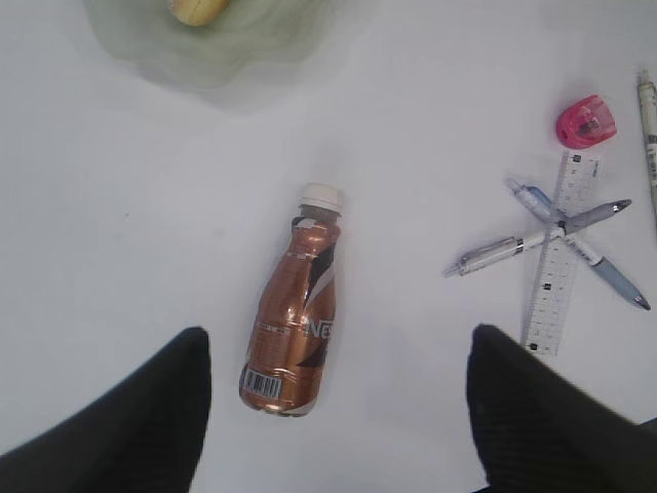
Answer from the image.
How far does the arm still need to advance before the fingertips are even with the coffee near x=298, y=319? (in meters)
0.203 meters

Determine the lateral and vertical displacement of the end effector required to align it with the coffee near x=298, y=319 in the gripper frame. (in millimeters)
25 millimeters left / 111 millimeters down

